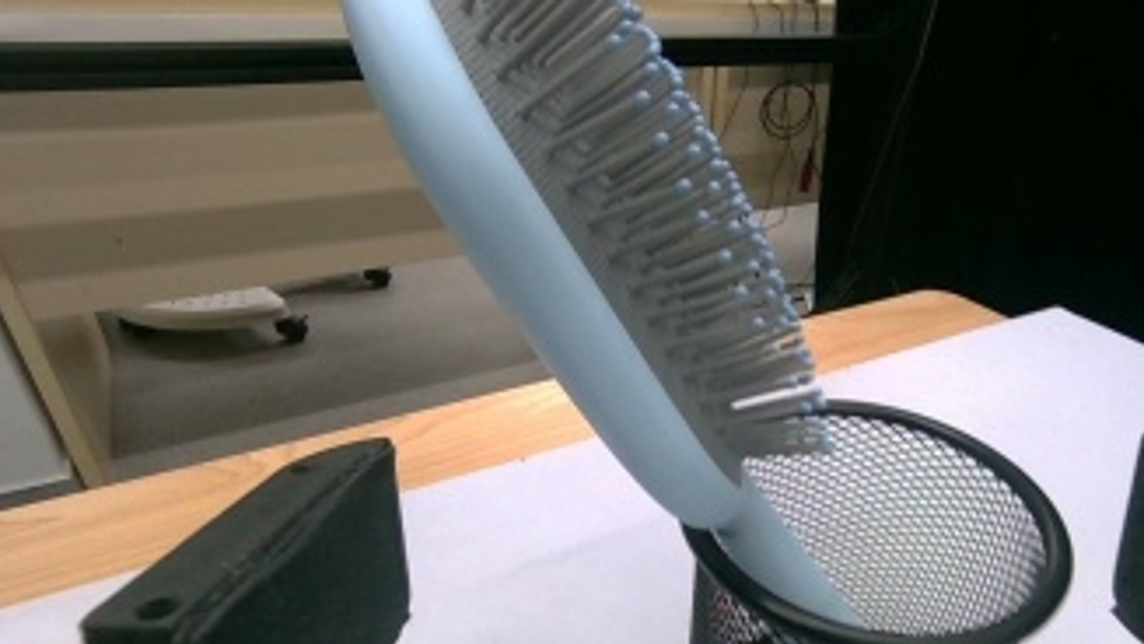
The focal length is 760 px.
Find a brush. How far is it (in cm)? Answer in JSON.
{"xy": [558, 141], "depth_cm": 10.8}
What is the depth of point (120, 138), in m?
1.040
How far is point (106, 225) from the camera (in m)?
1.088
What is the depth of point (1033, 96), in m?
1.333
